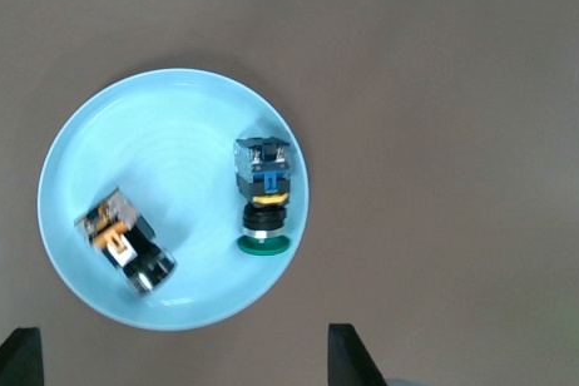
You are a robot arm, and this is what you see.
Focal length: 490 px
Where in the image can you see a switch? Answer in JSON.
=> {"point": [124, 242]}
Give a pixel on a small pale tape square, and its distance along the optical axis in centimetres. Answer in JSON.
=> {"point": null, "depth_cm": null}
